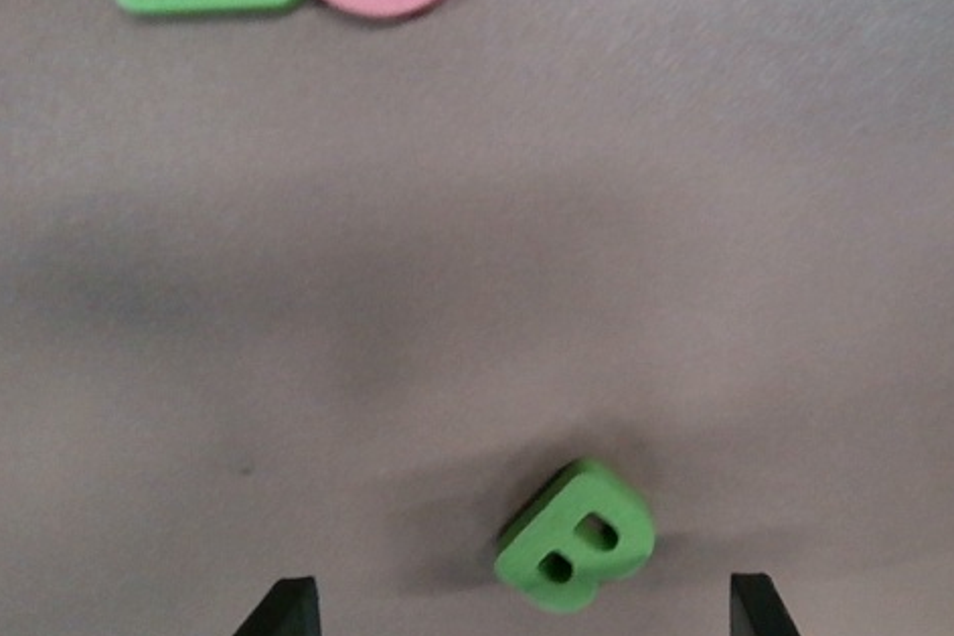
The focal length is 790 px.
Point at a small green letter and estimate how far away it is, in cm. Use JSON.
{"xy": [586, 531], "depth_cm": 16.2}
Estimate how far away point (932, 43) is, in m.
0.144
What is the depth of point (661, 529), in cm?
16.8
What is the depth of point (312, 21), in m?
0.139
